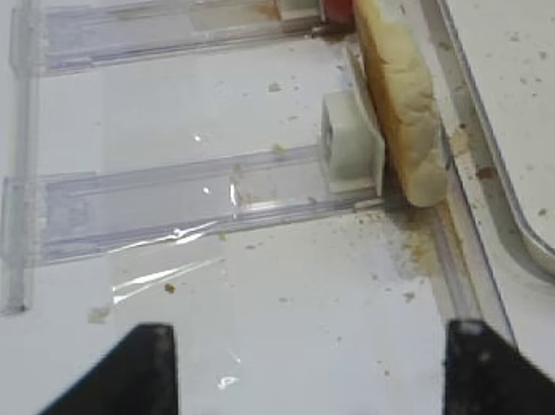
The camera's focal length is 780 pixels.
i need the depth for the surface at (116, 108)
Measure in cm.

35.6

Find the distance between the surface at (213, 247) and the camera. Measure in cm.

31.5

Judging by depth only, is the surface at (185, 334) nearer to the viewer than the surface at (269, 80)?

Yep

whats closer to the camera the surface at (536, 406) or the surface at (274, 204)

surface at (536, 406)

